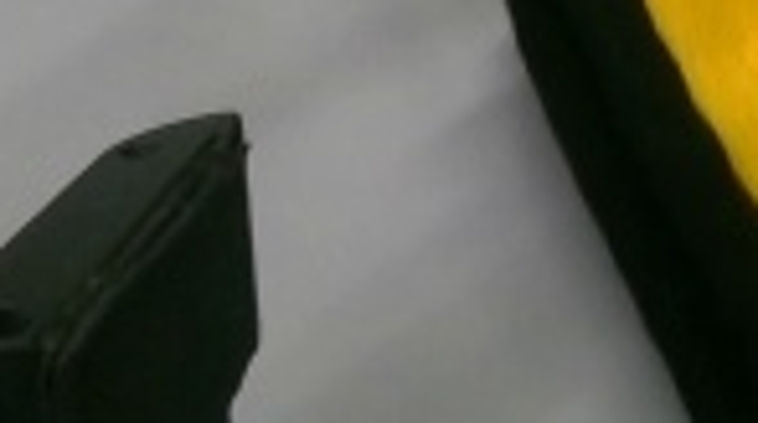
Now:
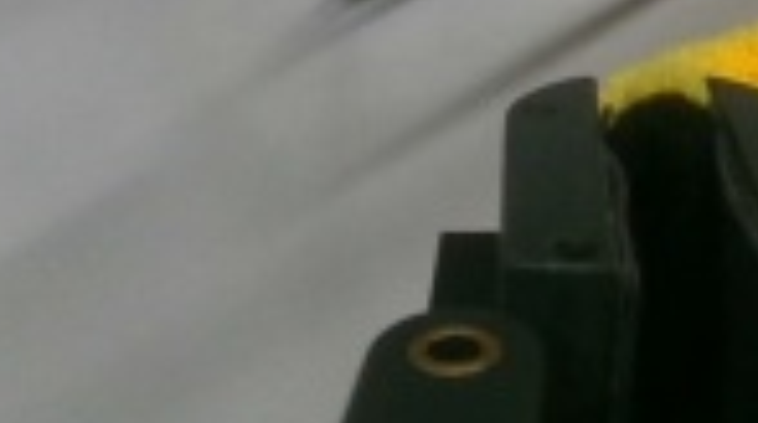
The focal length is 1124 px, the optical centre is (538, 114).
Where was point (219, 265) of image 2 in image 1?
[318, 11]
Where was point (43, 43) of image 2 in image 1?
out of view
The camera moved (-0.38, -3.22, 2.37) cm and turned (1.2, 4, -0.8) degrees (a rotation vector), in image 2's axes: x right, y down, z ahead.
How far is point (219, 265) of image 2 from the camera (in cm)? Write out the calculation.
Same point in image 1: (318, 11)
Lens distortion: small
Without the rotation = (318, 11) rotated by (-1.2, -4, 0.8) degrees = (237, 30)
Disparity in y = 30 - 265 = -235 px
Pixels from centre = 30 - 114 = -84 px
Depth = (focal length * move down - pixels from centre * move ahead) / disparity = (1124 * (-3.22) - (-84) * 2.37) / (-235) = (-3619.28 - (-199.08)) / (-235) = -3420.2 / (-235) = 14.6 cm
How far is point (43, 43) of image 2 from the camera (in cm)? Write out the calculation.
Same point in image 1: out of view, so can't triangulate
Depth ≈ 15.6 cm
